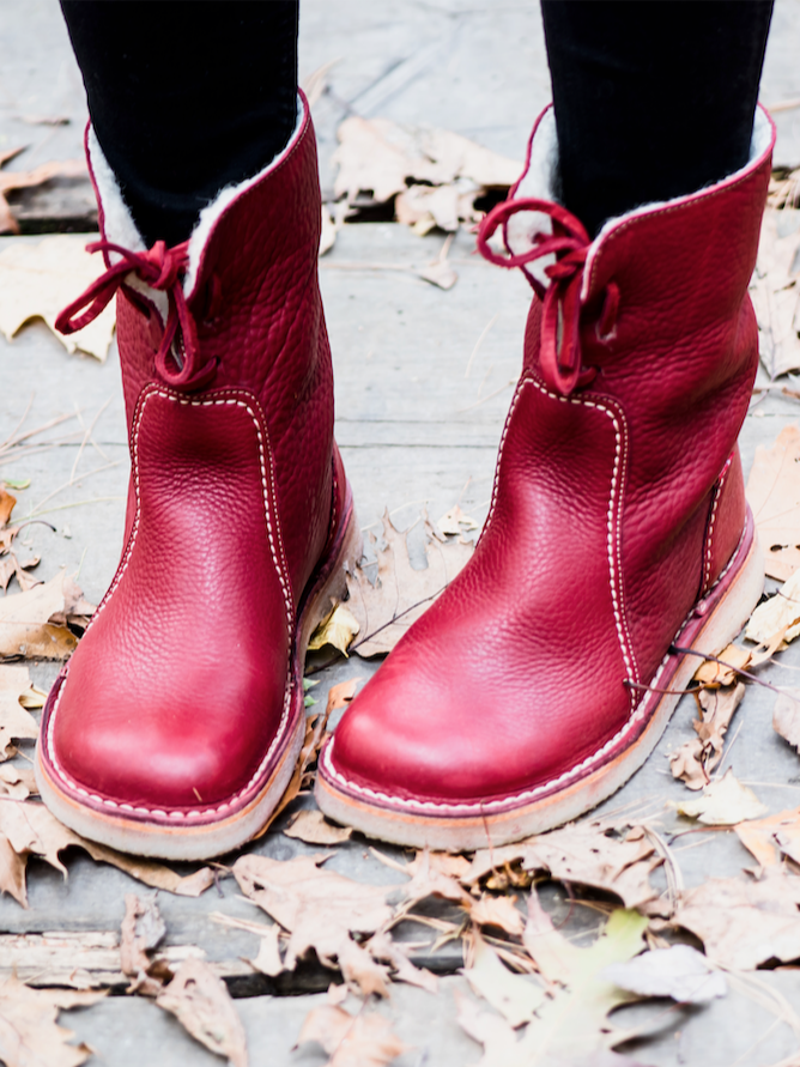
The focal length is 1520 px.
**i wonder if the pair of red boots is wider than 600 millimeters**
Nope

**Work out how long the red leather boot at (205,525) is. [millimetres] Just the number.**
274

